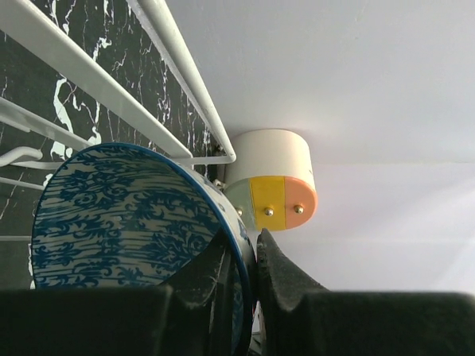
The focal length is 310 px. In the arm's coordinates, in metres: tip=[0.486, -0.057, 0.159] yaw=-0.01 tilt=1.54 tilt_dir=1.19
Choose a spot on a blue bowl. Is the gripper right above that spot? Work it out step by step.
Blue bowl: pixel (124, 214)
Going straight down, the gripper lands at: (45, 234)
Gap right in the picture ~ 0.010 m
Gap up in the picture ~ 0.012 m
Picture right, in the arm's axes = (cos(yaw), sin(yaw)) = (cos(-0.01), sin(-0.01)) = (1.000, -0.010)
Picture up, in the arm's axes = (-sin(yaw), cos(yaw)) = (0.010, 1.000)
Move = gap right * picture right + gap up * picture up = 0.010 * (1.000, -0.010) + 0.012 * (0.010, 1.000) = (0.010, 0.012) m
Target = tip + move = (0.486, -0.057) + (0.010, 0.012) = (0.496, -0.045) m
Length of the move = sqrt(0.010**2 + 0.012**2) = 0.016 m
Lined up (within 0.02 m)? 0.016 < 0.02, so yes
